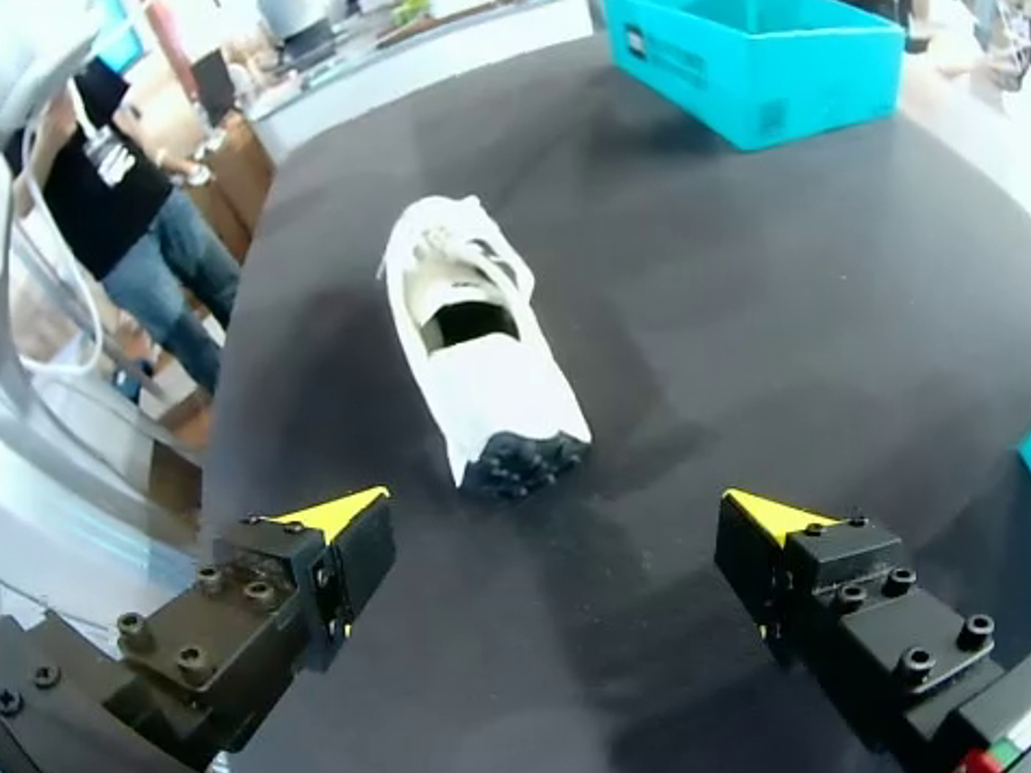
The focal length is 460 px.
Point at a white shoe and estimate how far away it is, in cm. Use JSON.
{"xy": [498, 396], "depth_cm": 22.2}
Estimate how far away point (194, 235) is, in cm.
92.4
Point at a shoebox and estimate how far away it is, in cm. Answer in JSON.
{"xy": [773, 64], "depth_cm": 37.6}
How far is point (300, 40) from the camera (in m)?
1.463
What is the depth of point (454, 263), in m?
0.297
